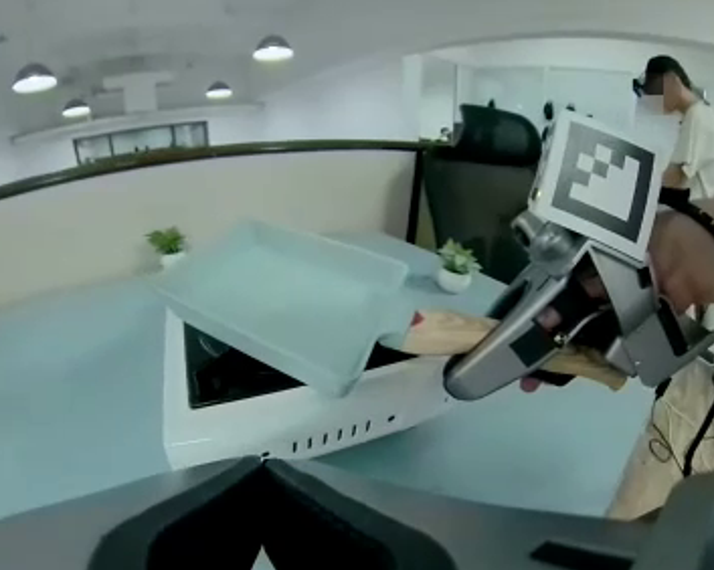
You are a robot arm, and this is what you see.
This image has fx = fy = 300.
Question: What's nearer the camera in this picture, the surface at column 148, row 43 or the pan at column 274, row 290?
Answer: The pan at column 274, row 290.

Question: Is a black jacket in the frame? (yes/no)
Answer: No.

